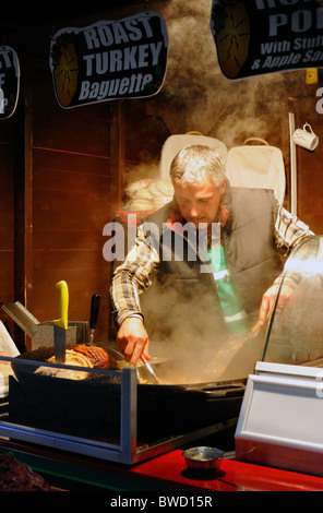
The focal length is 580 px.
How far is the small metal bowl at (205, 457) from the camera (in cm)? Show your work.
Edge pixels: (182, 455), (223, 457)
Real span ≈ 8.9 cm
Apparent span = √((223 − 182)² + (457 − 455)²) = 41 px
Distance = focal length × real span / apparent span = 580 × 8.9 / 41 = 125.9 cm
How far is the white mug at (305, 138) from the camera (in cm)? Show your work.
Edge pixels: (297, 128), (313, 151)
Real span ≈ 23.0 cm
Apparent span = √((313 − 297)² + (151 − 128)²) = 28 px
Distance = focal length × real span / apparent span = 580 × 23.0 / 28 = 476.4 cm
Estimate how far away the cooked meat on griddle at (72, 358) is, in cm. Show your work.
Edge pixels: (36, 373), (105, 350)
Real span ≈ 23.1 cm
Apparent span = √((105 − 36)² + (373 − 350)²) = 73 px
Distance = focal length × real span / apparent span = 580 × 23.1 / 73 = 183.5 cm
